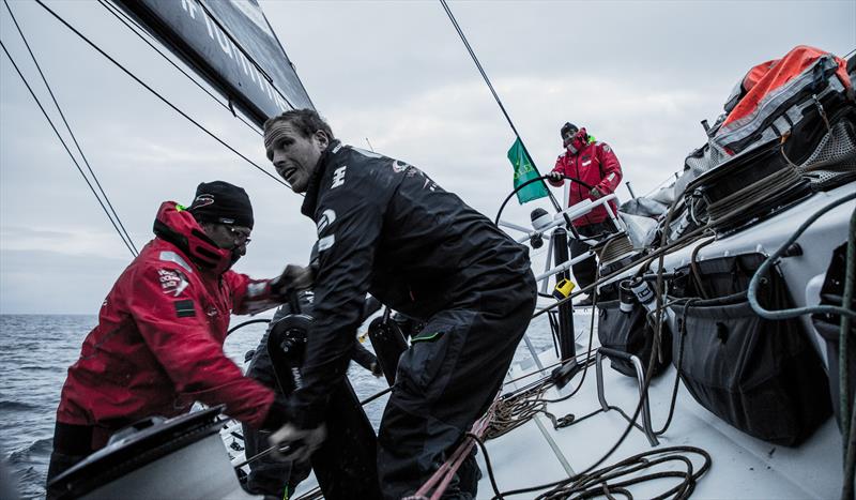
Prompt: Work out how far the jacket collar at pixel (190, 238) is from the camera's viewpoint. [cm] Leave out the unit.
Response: 184.3

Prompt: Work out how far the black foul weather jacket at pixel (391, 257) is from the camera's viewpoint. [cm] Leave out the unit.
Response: 159.4

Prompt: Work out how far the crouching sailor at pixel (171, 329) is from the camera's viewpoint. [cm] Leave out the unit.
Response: 155.8

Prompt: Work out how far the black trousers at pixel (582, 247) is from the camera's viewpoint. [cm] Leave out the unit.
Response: 409.9

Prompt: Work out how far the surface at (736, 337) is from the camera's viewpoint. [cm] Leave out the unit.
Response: 143.1

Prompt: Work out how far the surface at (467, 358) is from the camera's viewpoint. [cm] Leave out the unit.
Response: 145.6

